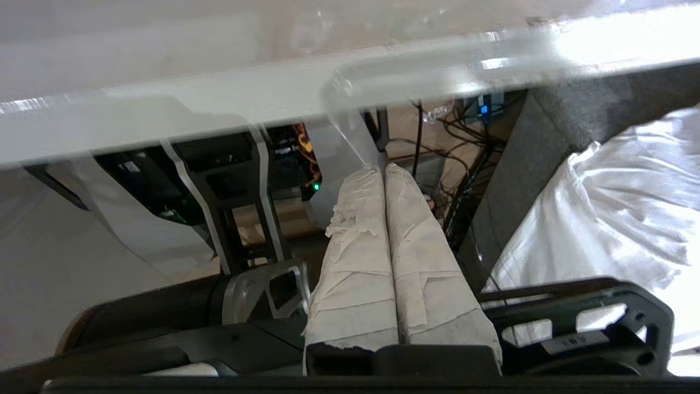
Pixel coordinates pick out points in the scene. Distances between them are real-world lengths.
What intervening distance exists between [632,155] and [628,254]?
0.559ft

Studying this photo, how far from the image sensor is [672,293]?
0.54m

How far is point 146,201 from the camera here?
648mm

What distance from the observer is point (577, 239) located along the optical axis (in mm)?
669

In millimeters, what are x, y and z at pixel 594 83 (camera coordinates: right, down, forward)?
(481, -226, 678)

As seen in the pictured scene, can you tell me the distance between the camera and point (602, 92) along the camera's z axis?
0.68m

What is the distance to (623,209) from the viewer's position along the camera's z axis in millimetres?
585

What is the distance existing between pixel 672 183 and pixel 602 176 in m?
0.09

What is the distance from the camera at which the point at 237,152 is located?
2.004 feet

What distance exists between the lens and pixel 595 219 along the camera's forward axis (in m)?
0.63

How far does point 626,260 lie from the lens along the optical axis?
1.954ft

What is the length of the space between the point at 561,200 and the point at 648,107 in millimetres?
235

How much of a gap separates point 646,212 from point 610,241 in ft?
0.26

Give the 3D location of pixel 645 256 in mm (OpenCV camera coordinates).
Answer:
(487, 95, 567)

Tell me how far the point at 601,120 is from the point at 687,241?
25.7 cm

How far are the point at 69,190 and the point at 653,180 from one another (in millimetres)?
992

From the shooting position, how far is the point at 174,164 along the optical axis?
620 mm

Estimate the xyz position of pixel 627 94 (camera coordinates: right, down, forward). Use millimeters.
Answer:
(544, -205, 673)
